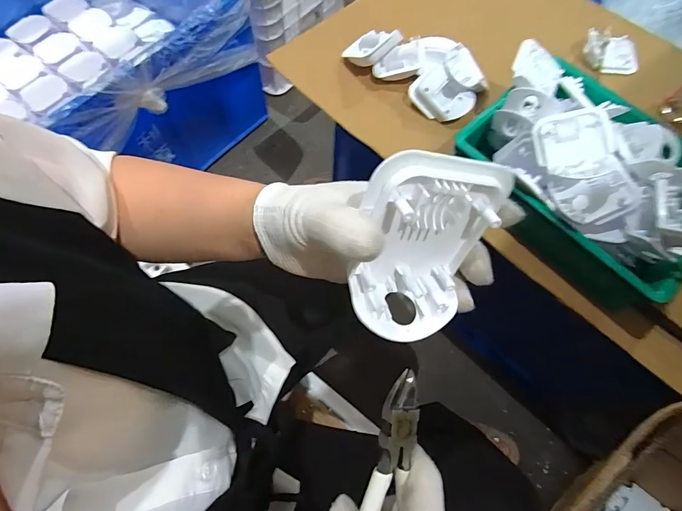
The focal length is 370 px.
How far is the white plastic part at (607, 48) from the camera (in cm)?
68.6
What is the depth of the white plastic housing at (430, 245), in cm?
20.4
